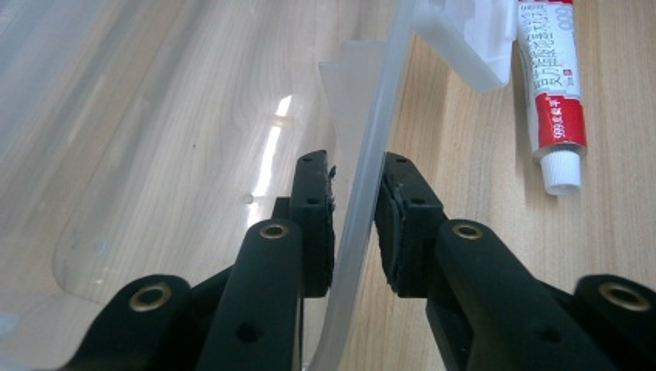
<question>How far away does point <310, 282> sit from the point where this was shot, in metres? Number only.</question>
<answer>0.085</answer>
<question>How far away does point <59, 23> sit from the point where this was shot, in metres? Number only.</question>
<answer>0.266</answer>
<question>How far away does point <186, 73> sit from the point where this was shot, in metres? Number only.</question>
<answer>0.226</answer>
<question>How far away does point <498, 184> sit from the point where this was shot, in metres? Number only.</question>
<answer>0.166</answer>
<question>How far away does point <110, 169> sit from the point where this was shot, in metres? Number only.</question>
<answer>0.206</answer>
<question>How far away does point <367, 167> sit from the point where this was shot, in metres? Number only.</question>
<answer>0.090</answer>
